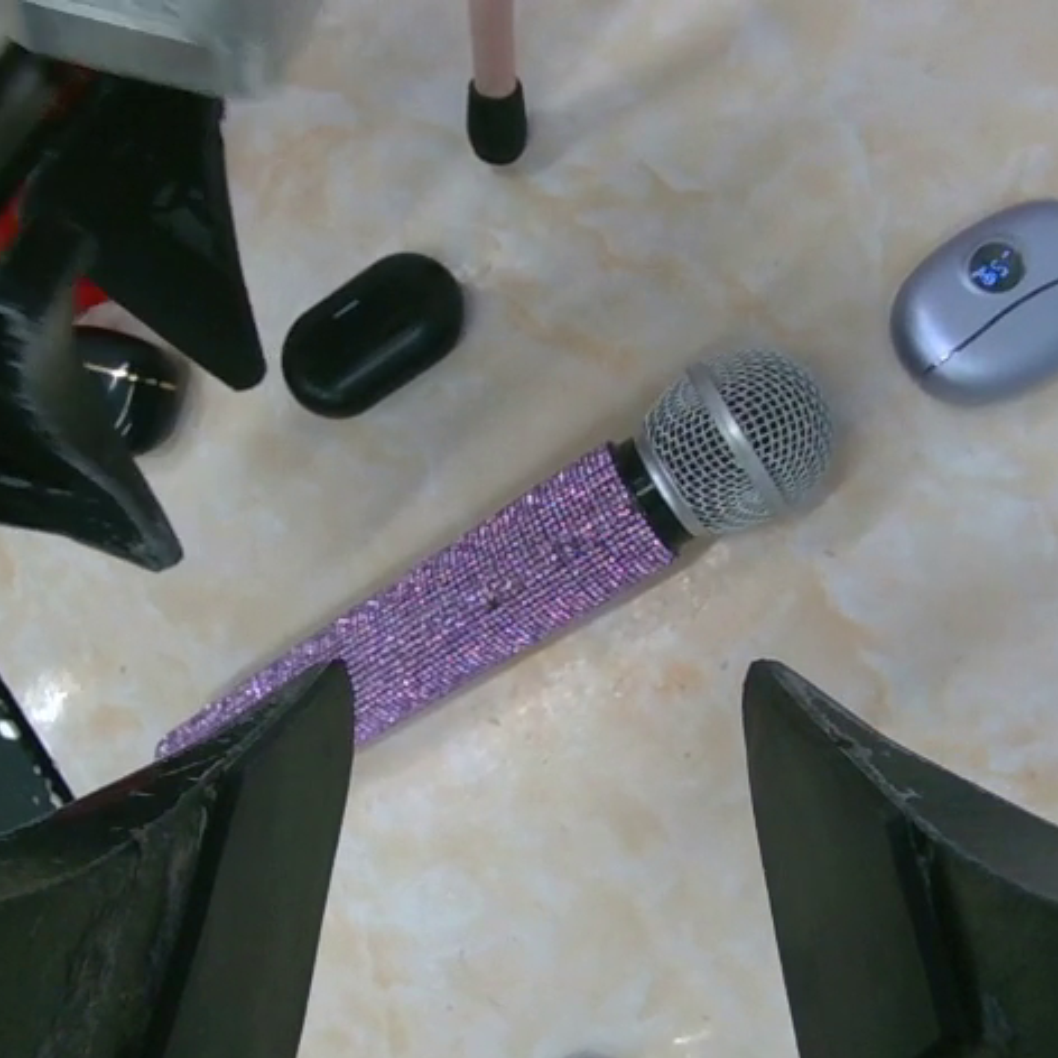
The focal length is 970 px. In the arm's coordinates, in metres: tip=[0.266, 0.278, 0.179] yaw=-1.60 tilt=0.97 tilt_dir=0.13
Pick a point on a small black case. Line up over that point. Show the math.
Small black case: pixel (379, 330)
Going straight down, the gripper lands at: (676, 653)
Error right in the image ≈ -0.093 m
Error up in the image ≈ 0.102 m
Image right, in the arm's axes = (cos(yaw), sin(yaw)) = (cos(-1.60), sin(-1.60)) = (-0.029, -1.000)
Image up, in the arm's axes = (-sin(yaw), cos(yaw)) = (1.000, -0.029)
Move = error right · image right + error up · image up = -0.093 · (-0.029, -1.000) + 0.102 · (1.000, -0.029) = (0.105, 0.090) m
Goal = tip + move = (0.266, 0.278) + (0.105, 0.090) = (0.371, 0.368) m
Length of the move = √(0.105² + 0.090²) = 0.138 m
Already lined up (within 0.02 m)? 0.138 ≥ 0.02, so no
